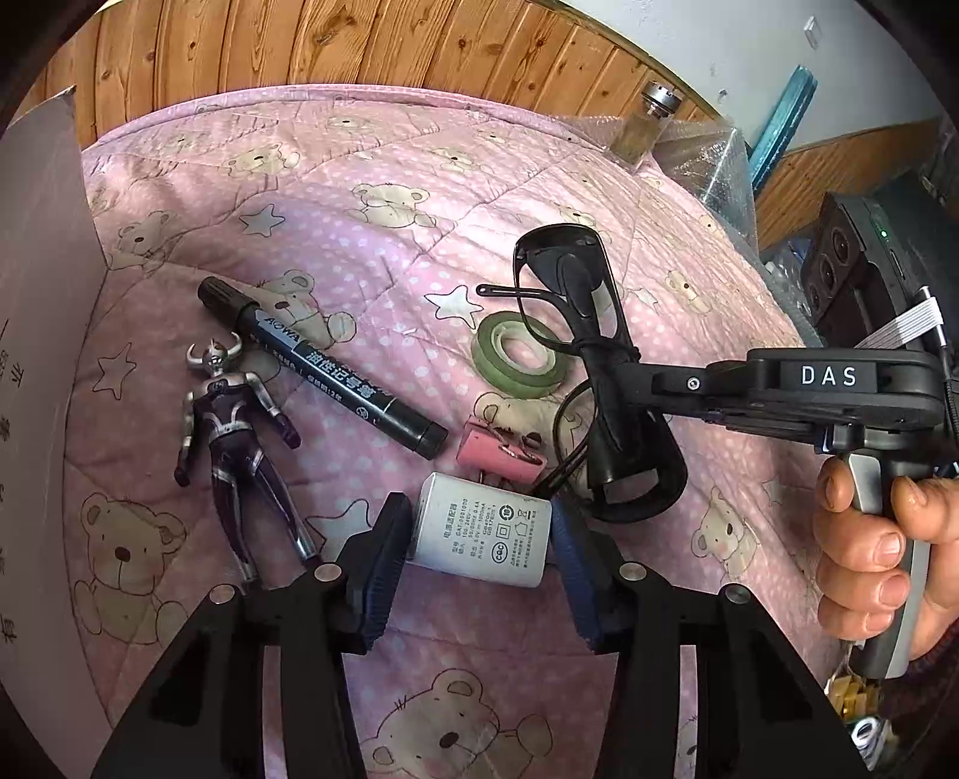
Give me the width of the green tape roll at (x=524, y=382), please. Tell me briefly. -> Around 4.7 centimeters, I'd say.
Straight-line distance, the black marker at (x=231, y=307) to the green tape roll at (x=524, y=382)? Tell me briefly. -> I'd say 13.7 centimeters.
